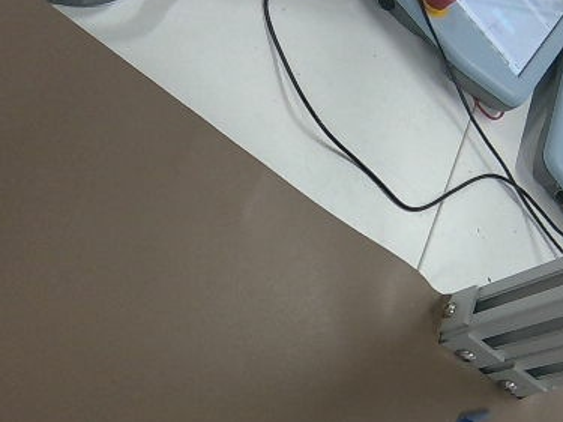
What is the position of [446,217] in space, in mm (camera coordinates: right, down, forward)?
(136, 5, 574)

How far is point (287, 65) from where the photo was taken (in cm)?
54.4

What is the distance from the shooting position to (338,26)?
0.59 metres

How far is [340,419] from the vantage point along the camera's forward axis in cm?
33.1

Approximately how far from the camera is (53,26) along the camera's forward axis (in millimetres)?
332

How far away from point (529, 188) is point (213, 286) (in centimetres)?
41.4

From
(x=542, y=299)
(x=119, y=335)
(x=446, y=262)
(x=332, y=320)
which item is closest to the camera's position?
(x=119, y=335)

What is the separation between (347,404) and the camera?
0.34 meters

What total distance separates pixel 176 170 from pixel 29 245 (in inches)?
3.13

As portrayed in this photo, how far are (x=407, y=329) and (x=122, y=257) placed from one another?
15.8 cm

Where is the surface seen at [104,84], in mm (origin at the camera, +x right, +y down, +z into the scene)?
(-83, -59, 334)

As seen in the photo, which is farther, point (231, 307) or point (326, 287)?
point (326, 287)

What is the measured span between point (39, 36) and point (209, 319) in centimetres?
15.1

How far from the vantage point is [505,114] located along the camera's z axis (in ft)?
2.18

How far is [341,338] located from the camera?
34.9cm

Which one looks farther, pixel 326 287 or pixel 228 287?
pixel 326 287

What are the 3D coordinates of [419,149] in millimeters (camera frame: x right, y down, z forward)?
(115, -51, 586)

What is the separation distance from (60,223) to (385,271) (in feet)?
0.56

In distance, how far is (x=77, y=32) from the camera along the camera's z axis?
0.34 metres

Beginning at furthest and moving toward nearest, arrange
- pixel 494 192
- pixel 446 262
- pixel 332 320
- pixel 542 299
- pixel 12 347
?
pixel 494 192
pixel 446 262
pixel 332 320
pixel 542 299
pixel 12 347

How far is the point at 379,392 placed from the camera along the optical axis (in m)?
0.35

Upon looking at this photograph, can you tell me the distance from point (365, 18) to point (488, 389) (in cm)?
35.2

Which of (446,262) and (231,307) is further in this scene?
(446,262)
